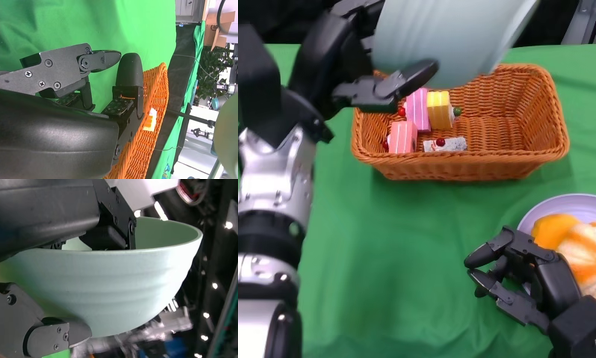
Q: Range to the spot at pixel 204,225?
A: Approx. 14.9 feet
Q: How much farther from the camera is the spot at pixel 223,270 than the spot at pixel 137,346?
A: Approx. 5.2 feet
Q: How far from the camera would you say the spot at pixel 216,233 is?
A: Approx. 14.0 feet
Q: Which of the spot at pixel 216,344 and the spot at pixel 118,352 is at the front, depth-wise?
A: The spot at pixel 118,352
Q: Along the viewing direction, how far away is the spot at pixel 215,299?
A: Approx. 16.1 feet
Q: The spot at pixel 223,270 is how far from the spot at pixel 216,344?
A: Approx. 6.5 feet
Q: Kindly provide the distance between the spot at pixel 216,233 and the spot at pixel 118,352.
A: Approx. 9.6 feet
